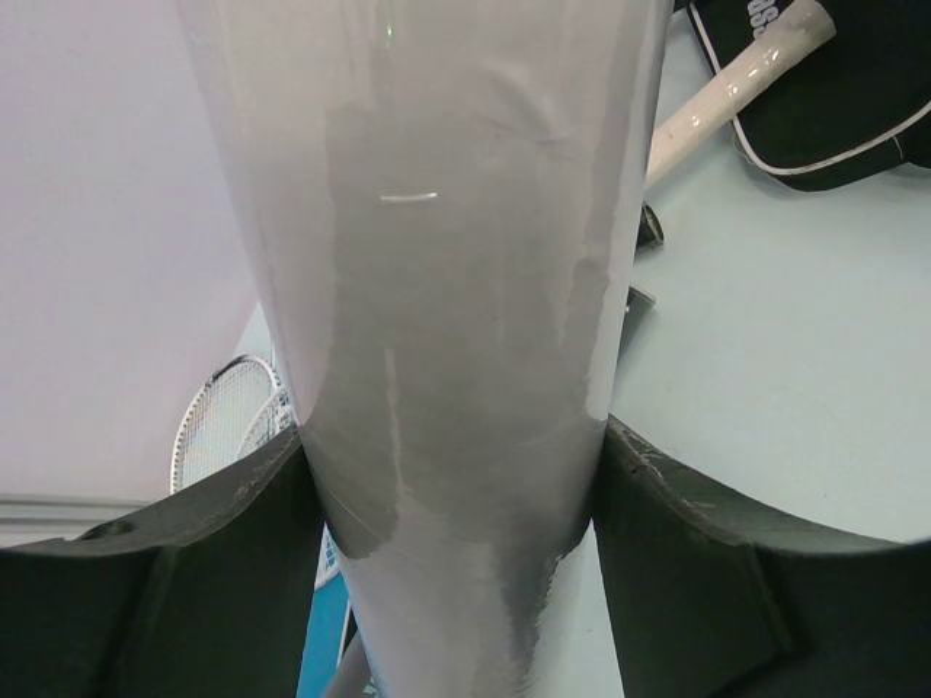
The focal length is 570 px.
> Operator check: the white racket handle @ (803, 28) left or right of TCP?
right
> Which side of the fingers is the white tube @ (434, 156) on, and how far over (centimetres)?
left: 0.3 cm
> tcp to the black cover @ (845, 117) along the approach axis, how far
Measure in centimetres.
20.6 cm
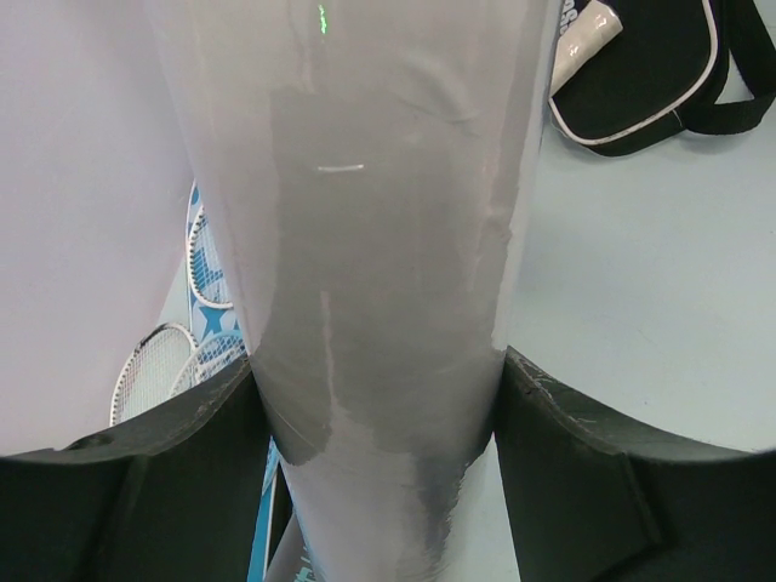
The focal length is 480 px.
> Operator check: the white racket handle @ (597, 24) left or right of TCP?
right
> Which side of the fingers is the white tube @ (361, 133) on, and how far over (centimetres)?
left: 0.3 cm
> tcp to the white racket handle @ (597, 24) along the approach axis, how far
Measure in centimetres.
26.6 cm
